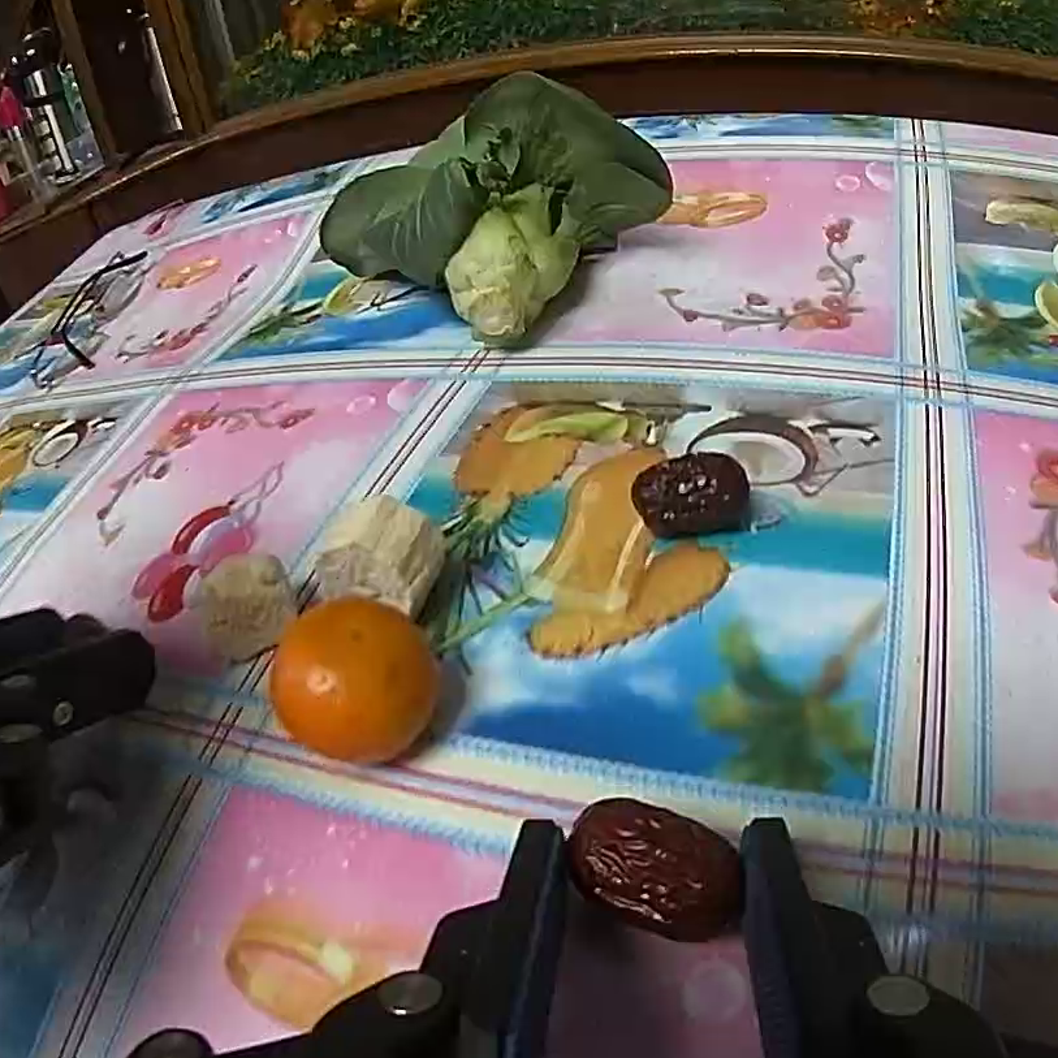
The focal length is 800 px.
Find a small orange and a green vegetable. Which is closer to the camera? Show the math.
Small orange: at (355, 676), depth ≈ 12.8 cm
Green vegetable: at (536, 177), depth ≈ 23.0 cm
Compare the depths: 12.8 < 23.0
Closer: small orange
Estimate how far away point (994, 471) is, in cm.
17.9
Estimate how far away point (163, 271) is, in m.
0.350
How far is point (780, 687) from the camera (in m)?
0.145
